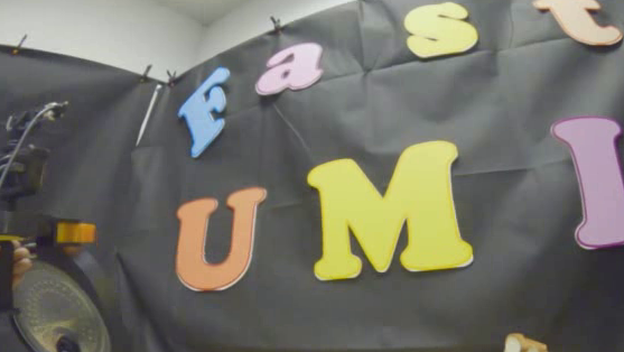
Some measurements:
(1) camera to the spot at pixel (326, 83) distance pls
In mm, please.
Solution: 1032 millimetres
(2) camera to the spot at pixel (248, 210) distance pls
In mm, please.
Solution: 990 millimetres
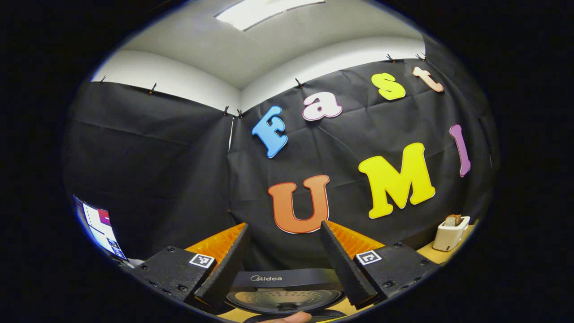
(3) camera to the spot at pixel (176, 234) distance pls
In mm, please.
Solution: 441 millimetres
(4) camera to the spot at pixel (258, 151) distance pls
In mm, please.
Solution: 805 millimetres
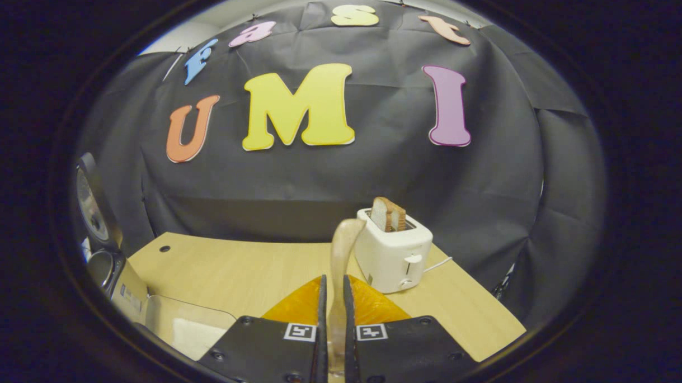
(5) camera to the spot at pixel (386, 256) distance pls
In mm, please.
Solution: 314 millimetres
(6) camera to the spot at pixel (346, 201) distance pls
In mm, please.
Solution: 538 millimetres
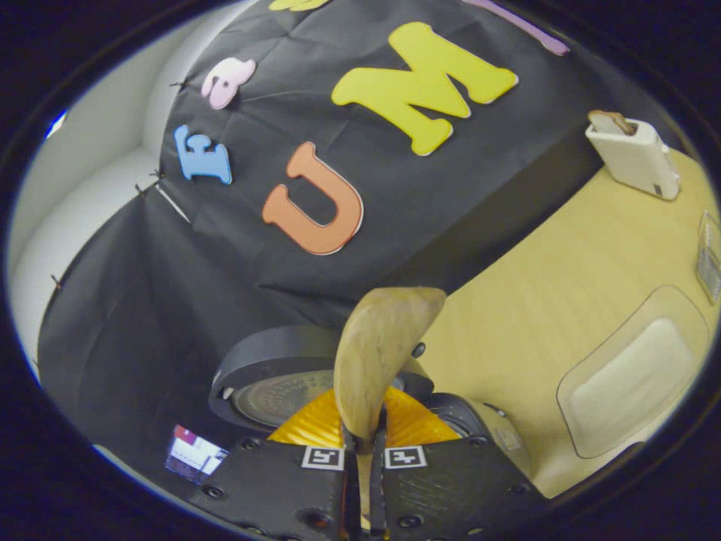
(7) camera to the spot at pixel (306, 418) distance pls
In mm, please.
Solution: 90 millimetres
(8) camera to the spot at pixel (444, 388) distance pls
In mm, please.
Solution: 472 millimetres
